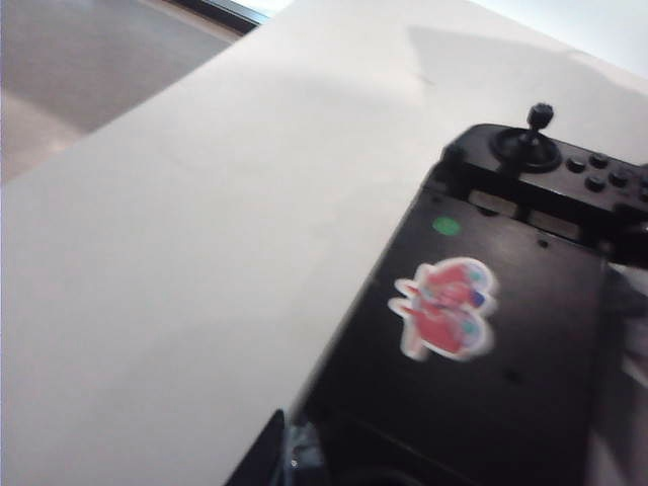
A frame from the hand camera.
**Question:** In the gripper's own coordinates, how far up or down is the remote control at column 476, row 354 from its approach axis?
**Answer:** Shift 2.5 cm down.

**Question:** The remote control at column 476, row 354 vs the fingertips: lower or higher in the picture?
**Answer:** In the picture, the remote control at column 476, row 354 appears higher than the fingertips.

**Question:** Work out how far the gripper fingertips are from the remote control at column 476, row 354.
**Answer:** It's 7.8 cm.

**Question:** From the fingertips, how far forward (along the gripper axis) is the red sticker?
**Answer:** The red sticker is 6.5 cm ahead.

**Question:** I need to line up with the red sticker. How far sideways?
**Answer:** That's 4.8 cm to the right.

